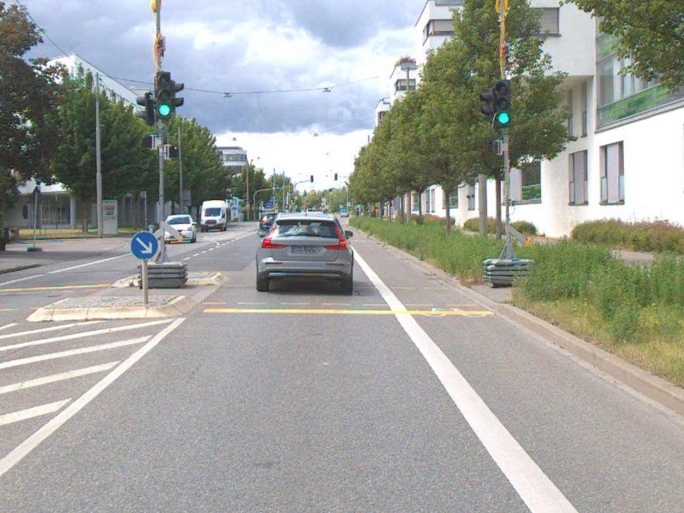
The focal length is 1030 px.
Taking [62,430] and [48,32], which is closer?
[62,430]

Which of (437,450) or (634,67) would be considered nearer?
(437,450)

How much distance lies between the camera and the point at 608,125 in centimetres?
4246

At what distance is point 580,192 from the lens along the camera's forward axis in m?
46.8

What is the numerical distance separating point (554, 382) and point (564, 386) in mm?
266

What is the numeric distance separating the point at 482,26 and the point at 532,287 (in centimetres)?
1249

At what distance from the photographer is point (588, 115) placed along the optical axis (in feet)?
147

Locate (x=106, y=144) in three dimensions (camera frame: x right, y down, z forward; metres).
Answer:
(-15.85, -7.21, 69.29)

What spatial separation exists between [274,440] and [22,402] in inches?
103

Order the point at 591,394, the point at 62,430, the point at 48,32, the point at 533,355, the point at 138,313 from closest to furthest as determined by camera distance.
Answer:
1. the point at 62,430
2. the point at 591,394
3. the point at 533,355
4. the point at 138,313
5. the point at 48,32

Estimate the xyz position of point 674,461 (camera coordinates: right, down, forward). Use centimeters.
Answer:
(210, 123, 658)

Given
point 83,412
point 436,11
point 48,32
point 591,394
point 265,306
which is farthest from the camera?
point 436,11

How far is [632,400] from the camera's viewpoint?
344 inches

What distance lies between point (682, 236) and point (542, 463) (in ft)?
81.5

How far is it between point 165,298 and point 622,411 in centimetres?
974

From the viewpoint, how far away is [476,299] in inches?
739

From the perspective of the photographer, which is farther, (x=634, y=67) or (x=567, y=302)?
(x=567, y=302)

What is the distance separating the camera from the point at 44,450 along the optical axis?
266 inches

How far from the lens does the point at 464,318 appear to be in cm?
1519

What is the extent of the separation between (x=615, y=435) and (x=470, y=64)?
20563mm

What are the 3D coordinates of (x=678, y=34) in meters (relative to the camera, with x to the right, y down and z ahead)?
(3.85, -2.41, 11.72)

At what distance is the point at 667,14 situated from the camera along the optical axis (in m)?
10.4

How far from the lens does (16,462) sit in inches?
254
